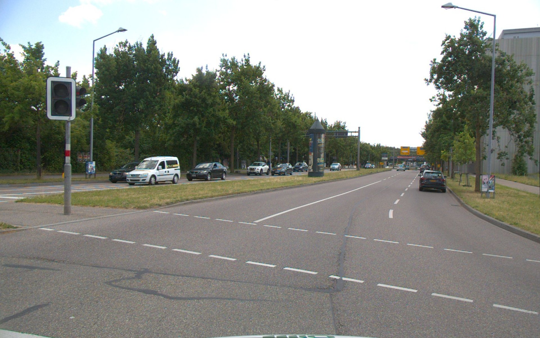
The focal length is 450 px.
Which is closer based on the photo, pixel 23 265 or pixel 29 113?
pixel 23 265

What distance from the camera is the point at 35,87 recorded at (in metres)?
25.6

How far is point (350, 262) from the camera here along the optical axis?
24.0ft

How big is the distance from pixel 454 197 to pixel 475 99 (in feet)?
21.5

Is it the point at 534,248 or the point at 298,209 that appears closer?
the point at 534,248

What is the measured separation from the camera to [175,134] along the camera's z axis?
148ft

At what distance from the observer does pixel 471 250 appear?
9018 mm

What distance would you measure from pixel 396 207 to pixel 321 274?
39.7 feet

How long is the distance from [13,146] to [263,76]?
2952 cm

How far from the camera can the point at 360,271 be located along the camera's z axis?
22.3 feet

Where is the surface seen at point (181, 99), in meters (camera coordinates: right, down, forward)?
(-9.16, -6.30, 44.77)

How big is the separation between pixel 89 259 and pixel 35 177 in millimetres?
24682

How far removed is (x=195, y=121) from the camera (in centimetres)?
4377

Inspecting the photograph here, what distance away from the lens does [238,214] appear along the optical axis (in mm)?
12734

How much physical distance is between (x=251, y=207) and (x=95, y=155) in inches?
1178

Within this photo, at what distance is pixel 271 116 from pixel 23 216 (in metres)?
47.7

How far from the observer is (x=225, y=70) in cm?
5358

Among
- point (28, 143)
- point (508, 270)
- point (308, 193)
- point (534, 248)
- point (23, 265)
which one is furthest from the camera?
point (28, 143)

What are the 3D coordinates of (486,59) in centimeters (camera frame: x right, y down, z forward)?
(1308, -631, 2805)

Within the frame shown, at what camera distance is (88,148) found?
1564 inches

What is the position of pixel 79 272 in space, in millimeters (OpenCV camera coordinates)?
(-2509, 1297, 5834)

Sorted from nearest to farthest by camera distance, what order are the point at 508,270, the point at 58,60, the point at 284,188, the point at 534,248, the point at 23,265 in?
1. the point at 23,265
2. the point at 508,270
3. the point at 534,248
4. the point at 284,188
5. the point at 58,60

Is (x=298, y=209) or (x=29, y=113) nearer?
(x=298, y=209)
